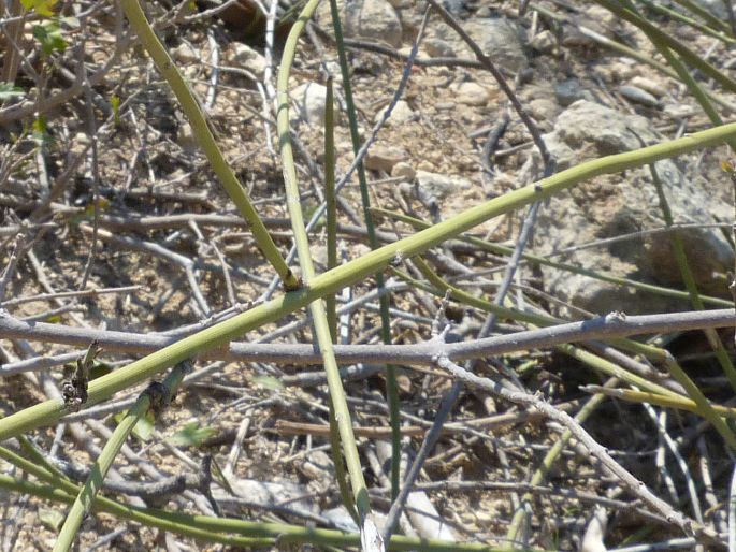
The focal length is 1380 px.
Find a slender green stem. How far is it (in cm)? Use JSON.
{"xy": [331, 296], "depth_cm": 63.1}
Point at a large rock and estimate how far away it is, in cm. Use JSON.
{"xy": [625, 216], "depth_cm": 87.6}
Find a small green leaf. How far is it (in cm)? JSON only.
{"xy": [191, 435], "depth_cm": 71.4}
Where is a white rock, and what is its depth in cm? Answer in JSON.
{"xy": [488, 41], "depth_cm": 110.2}
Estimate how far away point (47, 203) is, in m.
0.832
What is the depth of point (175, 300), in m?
0.853
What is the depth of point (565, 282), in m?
0.861
